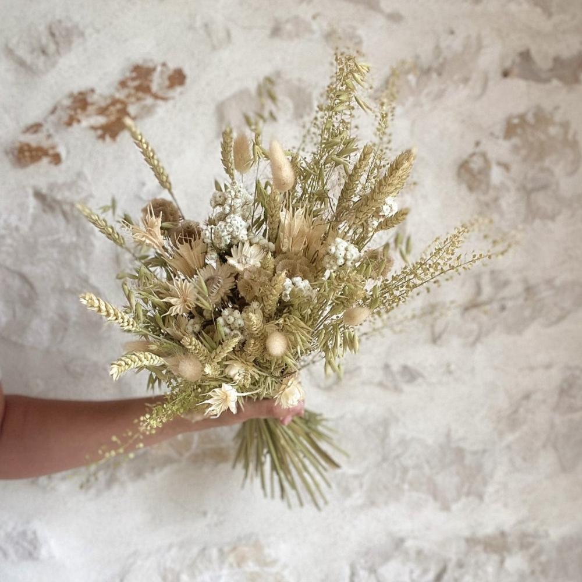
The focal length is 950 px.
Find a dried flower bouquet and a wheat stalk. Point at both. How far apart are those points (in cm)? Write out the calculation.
Dried flower bouquet: pixel (274, 277), depth ~ 83.1 cm
Wheat stalk: pixel (151, 159), depth ~ 90.6 cm
Offset across the image ~ 16.5 cm
Depth offset = 90.6 - 83.1 = 7.5 cm
Total distance = sqrt(offset across the image**2 + depth offset**2) = sqrt(16.5**2 + 7.5**2) = 18.1 cm
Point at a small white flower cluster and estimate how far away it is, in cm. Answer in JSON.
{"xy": [228, 219], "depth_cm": 85.0}
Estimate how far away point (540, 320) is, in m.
1.276
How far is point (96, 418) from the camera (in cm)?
104.4
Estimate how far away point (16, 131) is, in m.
1.130
